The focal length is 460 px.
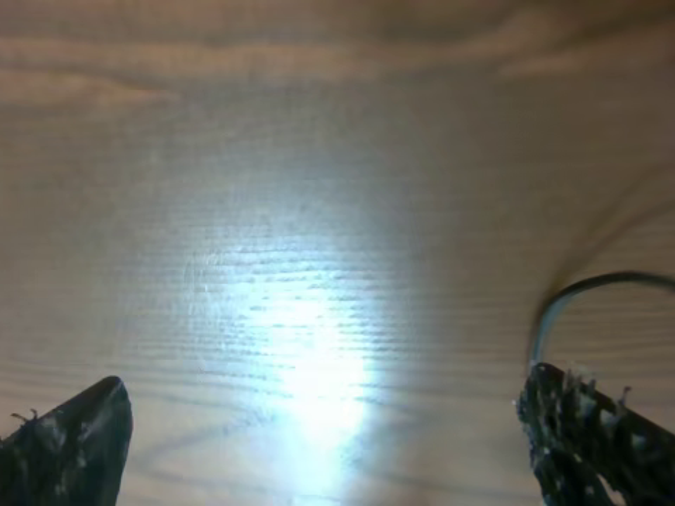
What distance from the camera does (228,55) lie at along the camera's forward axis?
0.200 metres

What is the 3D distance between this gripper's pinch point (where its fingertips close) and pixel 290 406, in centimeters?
18.3

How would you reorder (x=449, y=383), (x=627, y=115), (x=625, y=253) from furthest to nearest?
(x=449, y=383), (x=625, y=253), (x=627, y=115)

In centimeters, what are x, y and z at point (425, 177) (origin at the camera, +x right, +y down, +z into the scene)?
(4.0, -3.5, 21.4)

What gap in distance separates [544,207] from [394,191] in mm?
69

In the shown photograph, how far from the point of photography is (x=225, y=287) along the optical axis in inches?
9.54

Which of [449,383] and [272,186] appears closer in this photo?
[272,186]

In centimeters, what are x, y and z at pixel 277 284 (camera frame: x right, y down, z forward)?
(-3.2, 1.7, 23.9)

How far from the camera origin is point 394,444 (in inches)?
10.66

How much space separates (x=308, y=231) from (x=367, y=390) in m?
0.098

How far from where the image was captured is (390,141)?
0.209 meters

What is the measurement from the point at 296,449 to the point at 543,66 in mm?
242

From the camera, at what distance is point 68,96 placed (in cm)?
21.2

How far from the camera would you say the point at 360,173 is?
21.5 centimetres

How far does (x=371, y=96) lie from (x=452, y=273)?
0.093m

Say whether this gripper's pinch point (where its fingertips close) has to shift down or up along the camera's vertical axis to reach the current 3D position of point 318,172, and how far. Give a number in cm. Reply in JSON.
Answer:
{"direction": "up", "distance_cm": 7.3}

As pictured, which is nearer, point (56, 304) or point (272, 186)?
point (272, 186)

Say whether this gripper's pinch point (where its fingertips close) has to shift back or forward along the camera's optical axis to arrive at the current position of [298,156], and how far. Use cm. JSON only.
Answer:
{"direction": "forward", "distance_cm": 12.0}

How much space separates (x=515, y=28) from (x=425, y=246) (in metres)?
0.100

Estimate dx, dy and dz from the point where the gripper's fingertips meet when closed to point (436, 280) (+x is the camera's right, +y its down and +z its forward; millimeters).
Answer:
(54, -21, 136)

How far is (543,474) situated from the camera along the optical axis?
8.9 centimetres

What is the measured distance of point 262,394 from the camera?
0.265m

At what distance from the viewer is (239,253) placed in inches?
9.23

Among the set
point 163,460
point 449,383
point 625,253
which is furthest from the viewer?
point 163,460

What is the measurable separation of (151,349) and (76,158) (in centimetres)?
11.3

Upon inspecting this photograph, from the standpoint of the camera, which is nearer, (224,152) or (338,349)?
(224,152)

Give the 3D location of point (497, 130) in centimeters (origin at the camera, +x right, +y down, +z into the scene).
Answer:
(7.0, -5.4, 20.4)
